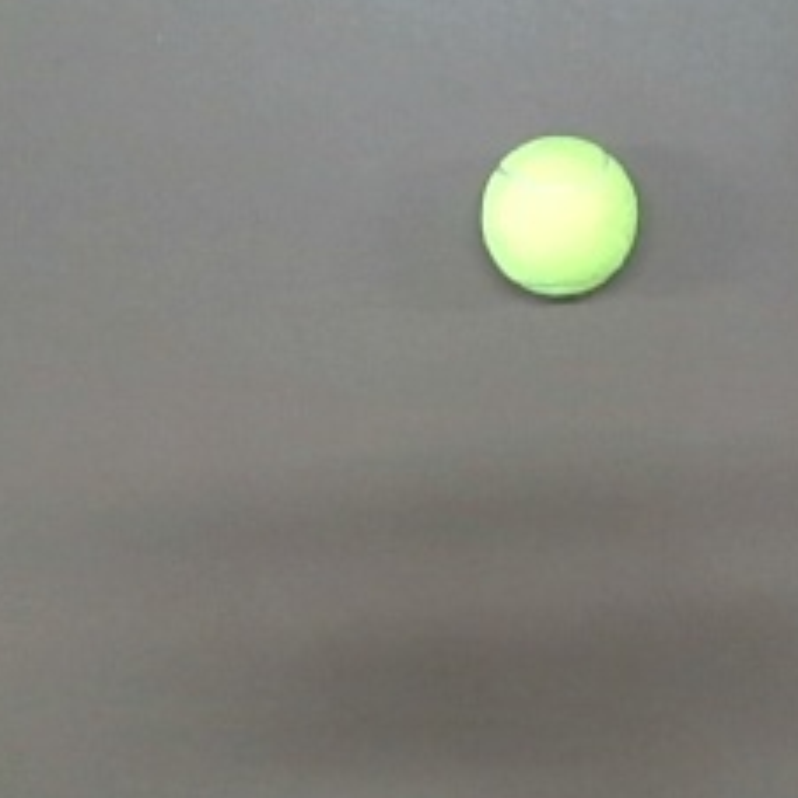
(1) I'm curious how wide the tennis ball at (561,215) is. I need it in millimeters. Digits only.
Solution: 66
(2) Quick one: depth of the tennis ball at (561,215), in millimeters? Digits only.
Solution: 558
